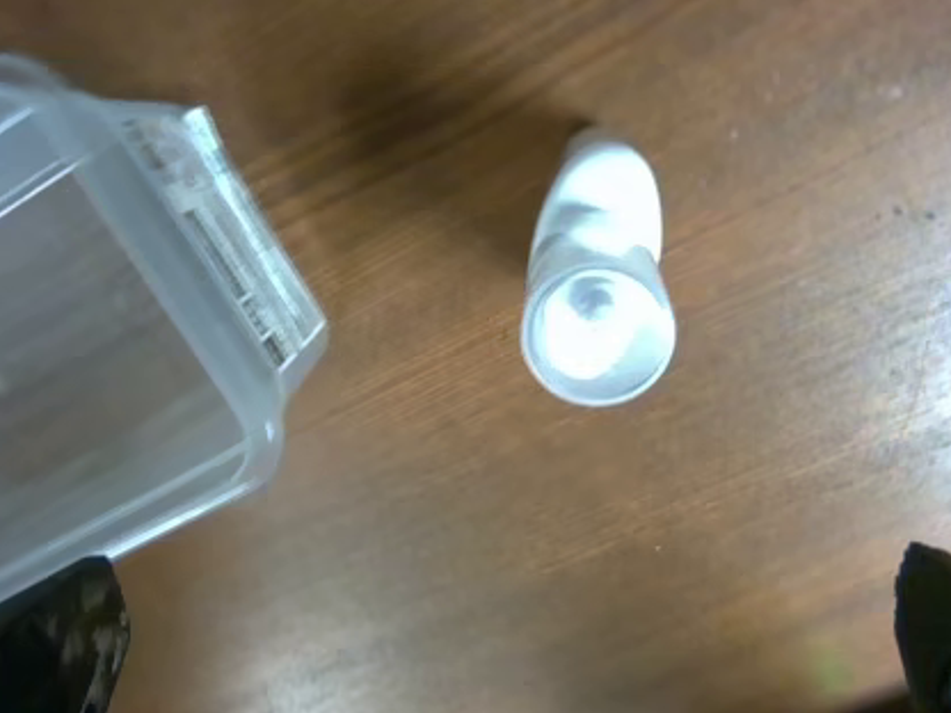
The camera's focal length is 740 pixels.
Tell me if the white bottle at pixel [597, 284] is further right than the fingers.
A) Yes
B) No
A)
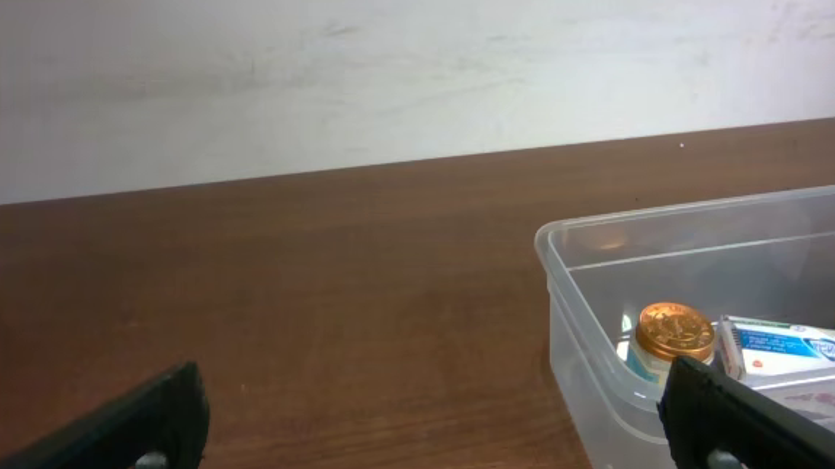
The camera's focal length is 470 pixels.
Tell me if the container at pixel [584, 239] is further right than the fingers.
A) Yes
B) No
A)
